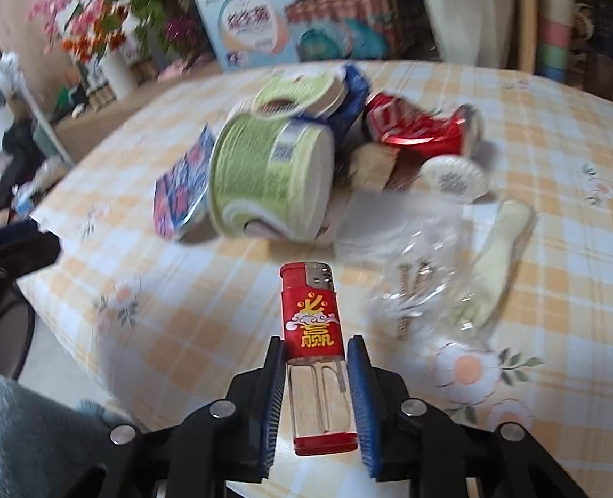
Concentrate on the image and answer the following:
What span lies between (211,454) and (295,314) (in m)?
0.076

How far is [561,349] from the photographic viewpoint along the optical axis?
0.142 m

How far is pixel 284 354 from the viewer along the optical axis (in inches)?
4.53

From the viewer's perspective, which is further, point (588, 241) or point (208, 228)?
point (208, 228)

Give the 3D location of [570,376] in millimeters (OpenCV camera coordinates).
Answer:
(149, 70, 130)

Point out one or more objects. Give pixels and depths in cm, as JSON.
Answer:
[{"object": "red lighter", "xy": [312, 336], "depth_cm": 12.4}]

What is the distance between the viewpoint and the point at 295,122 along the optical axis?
18.4cm

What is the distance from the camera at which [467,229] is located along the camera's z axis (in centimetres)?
21.6

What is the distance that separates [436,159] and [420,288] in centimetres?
10.3

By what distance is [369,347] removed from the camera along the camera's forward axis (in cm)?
17.8

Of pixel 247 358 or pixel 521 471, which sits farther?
pixel 247 358

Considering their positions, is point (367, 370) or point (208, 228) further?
point (208, 228)

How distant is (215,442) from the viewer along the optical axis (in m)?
0.065

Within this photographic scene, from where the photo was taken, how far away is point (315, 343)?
0.123 meters

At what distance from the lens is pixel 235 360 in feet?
0.626

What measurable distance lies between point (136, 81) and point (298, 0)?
0.843 meters

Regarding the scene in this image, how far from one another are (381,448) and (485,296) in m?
0.136

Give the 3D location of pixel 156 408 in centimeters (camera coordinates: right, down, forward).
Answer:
(-9.9, 10.3, 18.1)
